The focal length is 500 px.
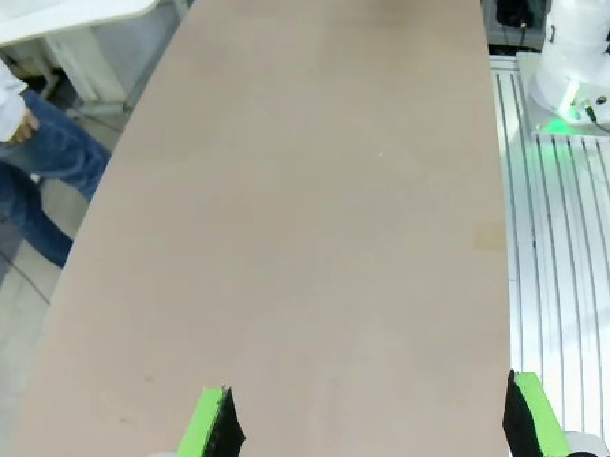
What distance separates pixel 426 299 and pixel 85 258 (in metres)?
0.474

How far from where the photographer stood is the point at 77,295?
0.636 meters

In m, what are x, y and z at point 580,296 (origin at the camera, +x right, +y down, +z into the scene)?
(0.415, 0.101, 0.662)

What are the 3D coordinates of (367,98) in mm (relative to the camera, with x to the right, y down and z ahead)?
(97, -202, 749)

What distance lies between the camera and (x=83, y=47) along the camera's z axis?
2.020m

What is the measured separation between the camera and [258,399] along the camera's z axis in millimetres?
522

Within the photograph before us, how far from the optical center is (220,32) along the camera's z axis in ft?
3.017

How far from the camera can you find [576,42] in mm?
728

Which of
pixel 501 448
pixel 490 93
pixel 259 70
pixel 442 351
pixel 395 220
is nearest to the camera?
pixel 501 448

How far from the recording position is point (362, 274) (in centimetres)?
58.6

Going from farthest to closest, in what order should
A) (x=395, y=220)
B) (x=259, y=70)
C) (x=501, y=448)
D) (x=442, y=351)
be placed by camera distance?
(x=259, y=70)
(x=395, y=220)
(x=442, y=351)
(x=501, y=448)

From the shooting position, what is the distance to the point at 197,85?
83.4 cm

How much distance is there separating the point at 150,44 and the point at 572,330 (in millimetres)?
2353

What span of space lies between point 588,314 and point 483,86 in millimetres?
389

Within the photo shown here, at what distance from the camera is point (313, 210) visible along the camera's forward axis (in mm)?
647

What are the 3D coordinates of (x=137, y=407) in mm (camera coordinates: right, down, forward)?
(-199, 209, 535)

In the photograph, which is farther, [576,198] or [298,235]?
[576,198]

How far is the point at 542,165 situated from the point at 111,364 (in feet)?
2.487

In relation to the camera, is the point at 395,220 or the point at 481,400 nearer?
the point at 481,400

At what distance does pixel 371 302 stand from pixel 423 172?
20.2 cm

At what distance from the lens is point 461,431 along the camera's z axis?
1.531 ft

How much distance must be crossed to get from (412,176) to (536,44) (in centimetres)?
164.4
